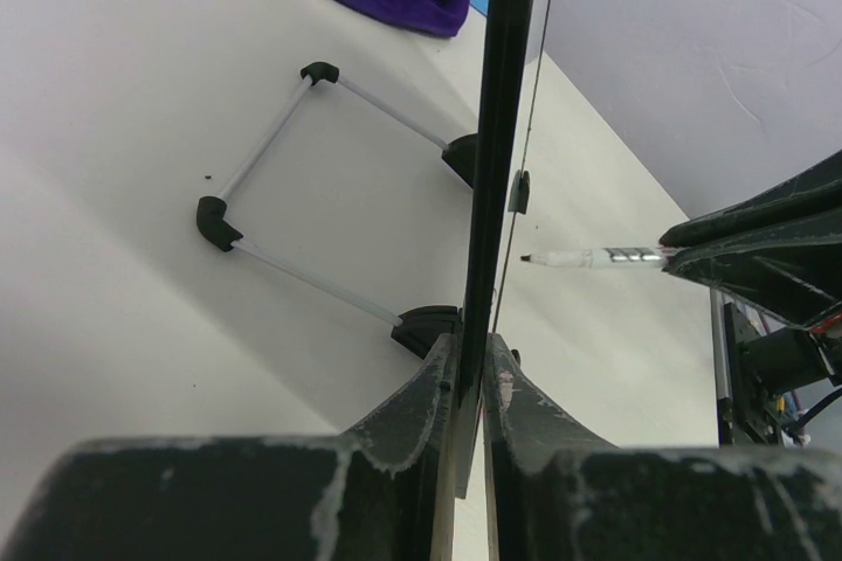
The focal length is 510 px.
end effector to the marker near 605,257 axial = 8.3 cm
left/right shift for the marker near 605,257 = 6.4 cm to the right
